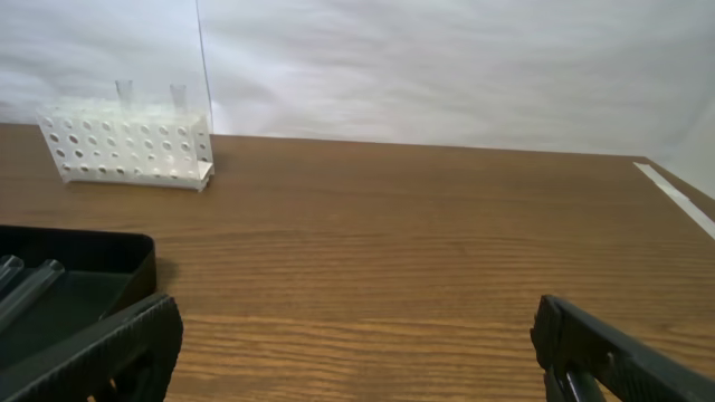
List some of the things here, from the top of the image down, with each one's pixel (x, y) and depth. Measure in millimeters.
clear test tube: [124, 88]; 463 mm
clear test tube: [178, 92]; 550 mm
white test tube rack: [122, 141]; 431 mm
clear test tube: [10, 265]; 318 mm
black plastic tray: [106, 273]; 330 mm
clear test tube: [34, 286]; 308 mm

